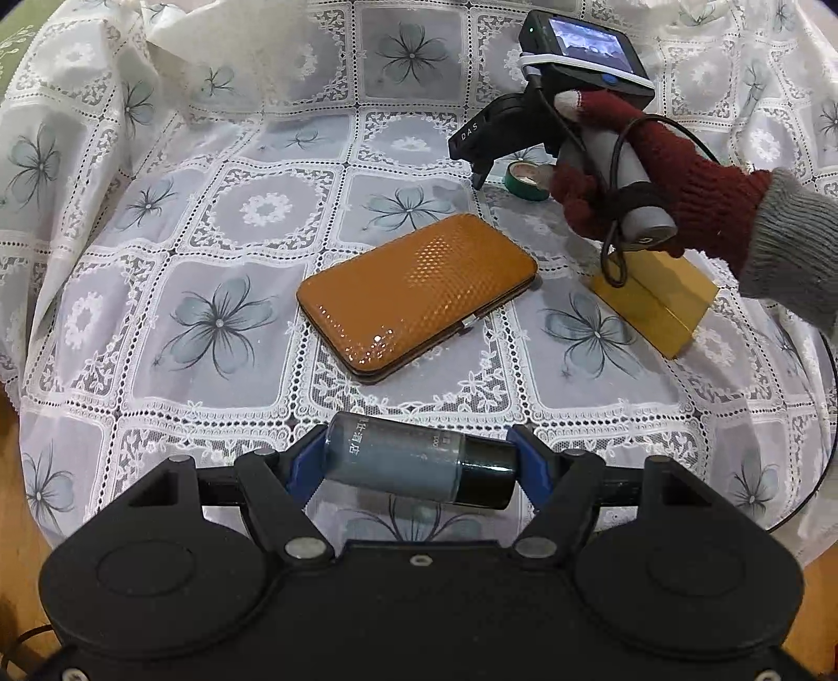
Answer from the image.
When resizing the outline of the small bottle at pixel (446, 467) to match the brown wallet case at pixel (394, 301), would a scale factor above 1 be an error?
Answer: no
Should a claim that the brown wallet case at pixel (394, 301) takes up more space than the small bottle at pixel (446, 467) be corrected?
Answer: no
